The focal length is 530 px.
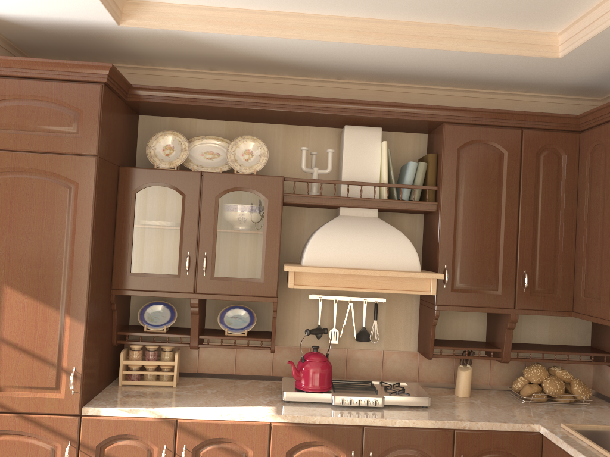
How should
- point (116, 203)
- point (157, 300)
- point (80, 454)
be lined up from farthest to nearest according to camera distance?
point (157, 300) > point (116, 203) > point (80, 454)

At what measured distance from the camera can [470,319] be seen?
9.70 feet

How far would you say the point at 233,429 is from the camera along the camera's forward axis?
2279mm

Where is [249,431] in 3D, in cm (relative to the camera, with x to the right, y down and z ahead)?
(-24, 88, 228)

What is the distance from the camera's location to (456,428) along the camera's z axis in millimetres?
2344

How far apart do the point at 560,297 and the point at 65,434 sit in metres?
2.41

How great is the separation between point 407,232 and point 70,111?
1798 millimetres

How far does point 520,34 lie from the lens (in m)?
2.39

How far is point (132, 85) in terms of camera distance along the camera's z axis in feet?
8.38

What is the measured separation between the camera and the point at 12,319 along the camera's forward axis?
7.38 feet

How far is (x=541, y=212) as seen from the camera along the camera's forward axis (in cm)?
269

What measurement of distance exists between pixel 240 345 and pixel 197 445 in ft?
2.24

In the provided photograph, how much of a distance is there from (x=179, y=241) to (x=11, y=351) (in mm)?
855

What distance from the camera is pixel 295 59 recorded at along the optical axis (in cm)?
262

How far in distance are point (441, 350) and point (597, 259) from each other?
866 mm

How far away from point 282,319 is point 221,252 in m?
0.56

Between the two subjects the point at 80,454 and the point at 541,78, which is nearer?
the point at 80,454

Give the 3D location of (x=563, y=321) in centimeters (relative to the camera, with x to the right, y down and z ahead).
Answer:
(146, 53, 298)

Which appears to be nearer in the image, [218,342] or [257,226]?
[257,226]

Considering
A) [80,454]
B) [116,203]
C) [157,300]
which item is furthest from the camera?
[157,300]

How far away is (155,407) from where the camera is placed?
7.60ft

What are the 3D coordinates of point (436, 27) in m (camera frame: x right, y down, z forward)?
(0.59, -0.90, 2.37)

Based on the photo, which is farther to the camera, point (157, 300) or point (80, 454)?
point (157, 300)
